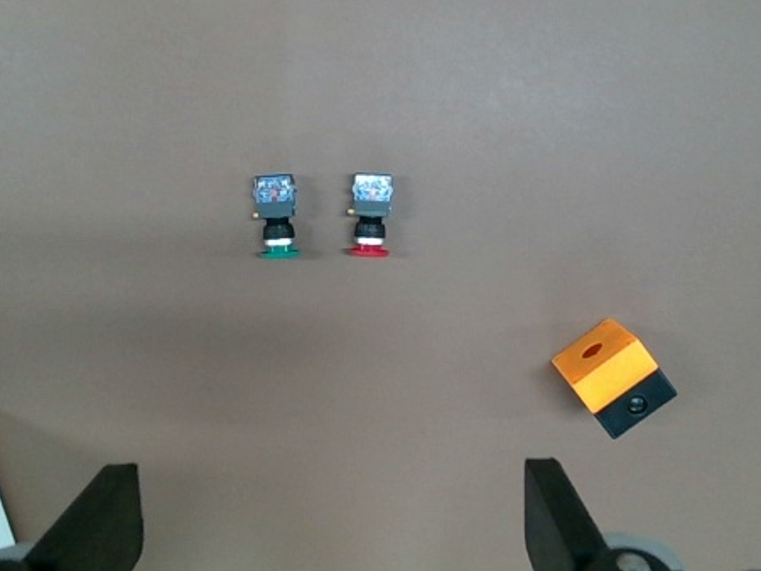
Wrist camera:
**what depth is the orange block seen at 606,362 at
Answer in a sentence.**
The distance from the camera to the orange block seen at 606,362 is 22.7 inches.

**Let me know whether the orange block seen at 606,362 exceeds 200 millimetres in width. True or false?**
false

